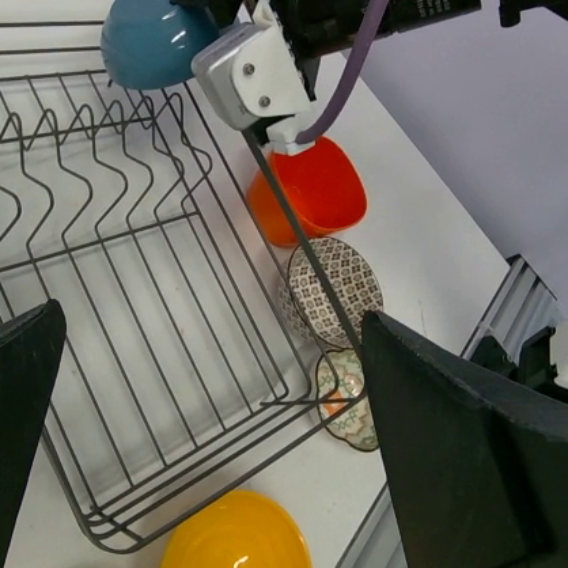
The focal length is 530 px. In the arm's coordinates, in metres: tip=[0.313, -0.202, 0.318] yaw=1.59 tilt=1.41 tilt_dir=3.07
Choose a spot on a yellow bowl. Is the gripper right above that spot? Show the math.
Yellow bowl: pixel (243, 537)
Where the gripper would land: (28, 454)
Gap right in the picture ≈ 0.166 m
Gap up in the picture ≈ -0.050 m
Picture right, in the arm's axes = (cos(yaw), sin(yaw)) = (cos(1.59), sin(1.59)) = (-0.019, 1.000)
Picture up, in the arm's axes = (-sin(yaw), cos(yaw)) = (-1.000, -0.019)
Move = gap right * picture right + gap up * picture up = 0.166 * (-0.019, 1.000) + (-0.050) * (-1.000, -0.019) = (0.047, 0.167) m
Target = tip + move = (0.313, -0.202) + (0.047, 0.167) = (0.360, -0.035) m
Distance to move = sqrt(0.047^2 + 0.167^2) = 0.173 m
Lined up (within 0.02 m)? 0.173 >= 0.02, so no
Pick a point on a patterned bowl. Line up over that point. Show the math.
Patterned bowl: pixel (305, 303)
Where the gripper would land: (28, 454)
Gap right in the picture ≈ 0.229 m
Gap up in the picture ≈ 0.158 m
Picture right, in the arm's axes = (cos(yaw), sin(yaw)) = (cos(1.59), sin(1.59)) = (-0.019, 1.000)
Picture up, in the arm's axes = (-sin(yaw), cos(yaw)) = (-1.000, -0.019)
Move = gap right * picture right + gap up * picture up = 0.229 * (-0.019, 1.000) + 0.158 * (-1.000, -0.019) = (-0.162, 0.226) m
Target = tip + move = (0.313, -0.202) + (-0.162, 0.226) = (0.151, 0.024) m
Distance to move = sqrt((-0.162)^2 + 0.226^2) = 0.278 m
Lined up to begin with (within 0.02 m)? 0.278 >= 0.02, so no
